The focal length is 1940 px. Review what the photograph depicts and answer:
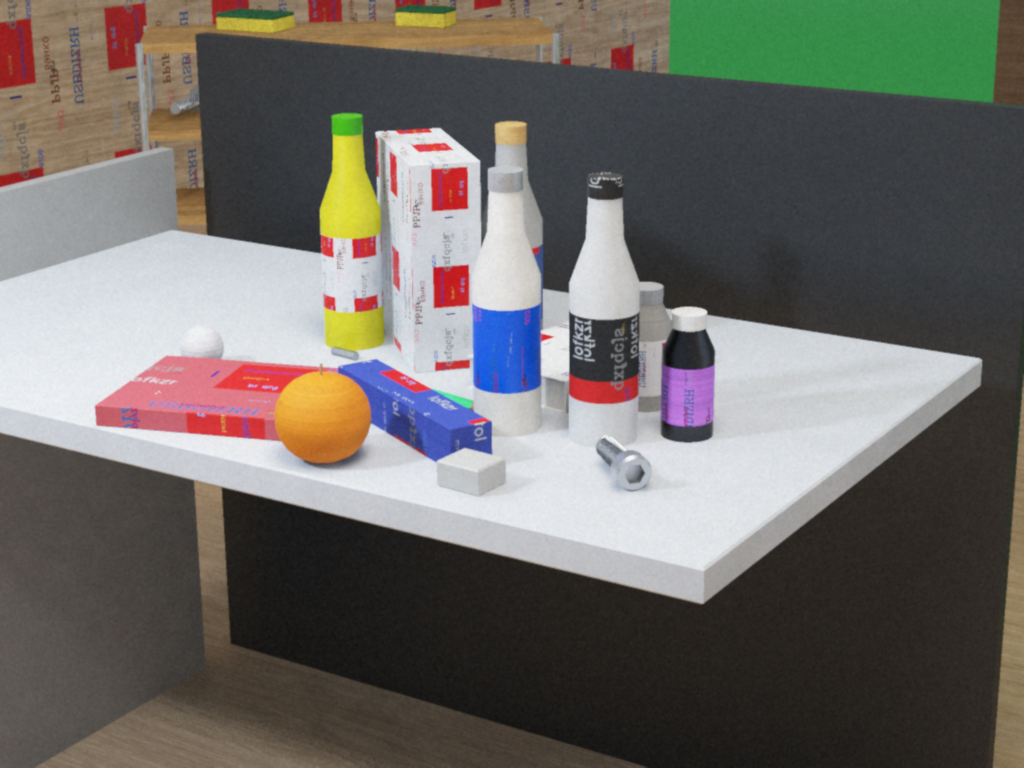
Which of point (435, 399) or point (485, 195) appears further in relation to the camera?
point (485, 195)

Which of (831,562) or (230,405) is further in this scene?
(831,562)

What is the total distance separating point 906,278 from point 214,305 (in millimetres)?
738

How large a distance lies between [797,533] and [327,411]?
0.75m

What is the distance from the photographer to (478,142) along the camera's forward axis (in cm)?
225.6

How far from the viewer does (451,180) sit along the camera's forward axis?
1820 millimetres

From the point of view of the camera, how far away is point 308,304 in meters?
2.10

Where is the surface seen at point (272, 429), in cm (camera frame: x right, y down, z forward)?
(-20.8, 4.0, 168.6)

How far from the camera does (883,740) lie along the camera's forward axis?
2.18m

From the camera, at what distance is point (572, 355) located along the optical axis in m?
1.66

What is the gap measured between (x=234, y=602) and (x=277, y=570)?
0.10 meters

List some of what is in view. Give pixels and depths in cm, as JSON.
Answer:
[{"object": "bottle", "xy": [351, 245], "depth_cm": 190.7}]

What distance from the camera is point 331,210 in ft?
6.24

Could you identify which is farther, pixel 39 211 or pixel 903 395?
pixel 39 211

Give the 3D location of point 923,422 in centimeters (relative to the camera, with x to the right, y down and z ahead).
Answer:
(37.8, 3.5, 178.4)

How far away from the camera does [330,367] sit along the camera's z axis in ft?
5.98

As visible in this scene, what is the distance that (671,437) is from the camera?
1681mm

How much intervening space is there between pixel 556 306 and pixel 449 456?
535mm
